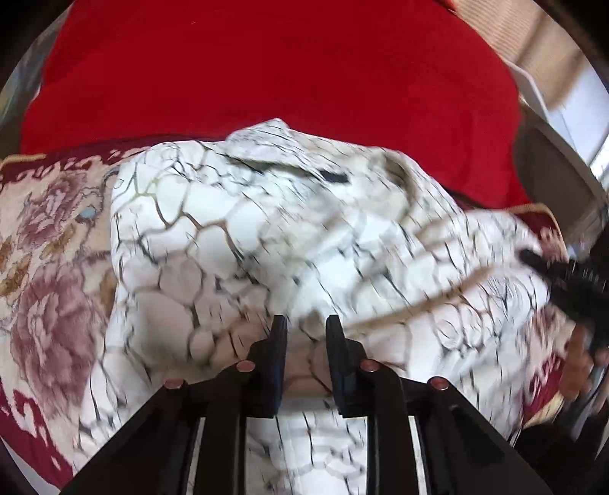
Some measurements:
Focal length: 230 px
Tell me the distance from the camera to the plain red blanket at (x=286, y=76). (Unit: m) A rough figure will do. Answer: Approximately 0.31 m.
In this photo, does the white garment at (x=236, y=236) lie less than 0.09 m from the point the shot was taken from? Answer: Nope.
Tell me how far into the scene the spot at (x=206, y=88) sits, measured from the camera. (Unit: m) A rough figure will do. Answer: The spot at (x=206, y=88) sits about 0.29 m away.
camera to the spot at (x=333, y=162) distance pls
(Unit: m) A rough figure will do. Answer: 0.30 m.
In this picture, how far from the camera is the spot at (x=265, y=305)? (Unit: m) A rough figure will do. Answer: Maybe 0.14 m.
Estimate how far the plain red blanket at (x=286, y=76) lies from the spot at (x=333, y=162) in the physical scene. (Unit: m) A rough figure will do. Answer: Straight line: 0.20 m.
